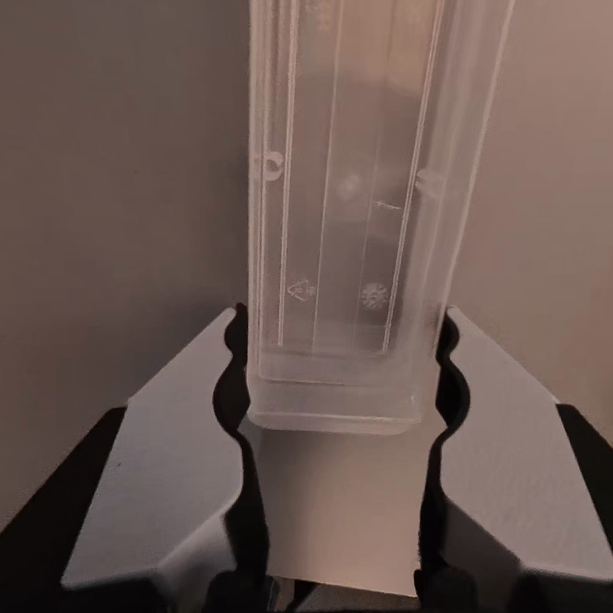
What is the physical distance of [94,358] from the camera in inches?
6.76

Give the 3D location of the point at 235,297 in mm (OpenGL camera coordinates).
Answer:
(-24, 2, -162)

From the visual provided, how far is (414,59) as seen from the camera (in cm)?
13.5

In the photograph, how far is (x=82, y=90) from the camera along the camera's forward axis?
140 millimetres

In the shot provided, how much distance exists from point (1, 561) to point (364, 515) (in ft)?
0.546

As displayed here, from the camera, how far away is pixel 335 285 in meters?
0.159

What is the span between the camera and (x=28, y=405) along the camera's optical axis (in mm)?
180

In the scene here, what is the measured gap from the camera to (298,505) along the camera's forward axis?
0.198m

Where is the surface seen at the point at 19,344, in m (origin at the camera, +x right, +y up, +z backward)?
(-0.103, -0.015, -0.170)

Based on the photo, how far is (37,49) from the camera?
5.37 inches

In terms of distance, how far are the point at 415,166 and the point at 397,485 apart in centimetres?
13.8

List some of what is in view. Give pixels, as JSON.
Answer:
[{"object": "clear plastic drawer", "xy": [363, 105]}]

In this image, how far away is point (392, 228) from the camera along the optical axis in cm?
15.2

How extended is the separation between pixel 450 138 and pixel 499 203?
28mm
